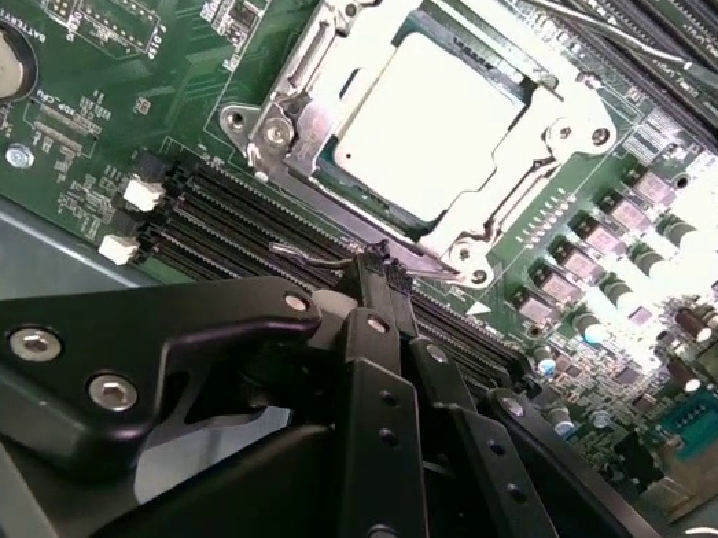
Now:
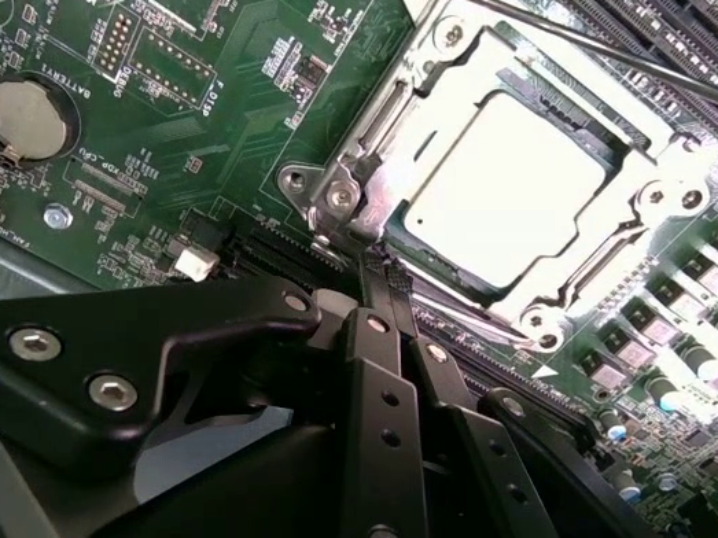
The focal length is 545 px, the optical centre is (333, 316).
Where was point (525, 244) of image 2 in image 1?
[449, 178]
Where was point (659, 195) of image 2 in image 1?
[568, 131]
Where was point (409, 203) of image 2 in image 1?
[338, 139]
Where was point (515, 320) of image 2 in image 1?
[444, 254]
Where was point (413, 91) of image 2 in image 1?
[336, 31]
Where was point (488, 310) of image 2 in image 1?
[418, 244]
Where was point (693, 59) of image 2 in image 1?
[591, 3]
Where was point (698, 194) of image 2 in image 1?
[606, 132]
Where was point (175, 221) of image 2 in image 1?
[127, 161]
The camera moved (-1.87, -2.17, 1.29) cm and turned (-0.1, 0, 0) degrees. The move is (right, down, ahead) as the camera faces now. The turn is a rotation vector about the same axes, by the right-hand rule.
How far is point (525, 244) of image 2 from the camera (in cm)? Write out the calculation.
Match in image 1: (449, 178)
Lens distortion: small
Corrected for the turn = (449, 178) rotated by (0.1, 0, 0) degrees = (449, 177)
Parallax in x = 449 − 525 = -76 px
Pixels from centre = 449 − 333 = 116 px
Depth = (focal length × move right − pixels from centre × move ahead) / parallax = (545 × (-1.87) − 116 × 1.29) / (-76) = (-1019.15 − 149.64) / (-76) = -1168.79 / (-76) = 15.4 cm
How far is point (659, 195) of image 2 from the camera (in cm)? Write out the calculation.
Match in image 1: (568, 131)
Lens distortion: small
Corrected for the turn = (568, 131) rotated by (0.1, 0, 0) degrees = (568, 130)
Parallax in x = 568 − 659 = -91 px
Pixels from centre = 568 − 333 = 235 px
Depth = (focal length × move right − pixels from centre × move ahead) / parallax = (545 × (-1.87) − 235 × 1.29) / (-91) = (-1019.15 − 303.15) / (-91) = -1322.3 / (-91) = 14.5 cm
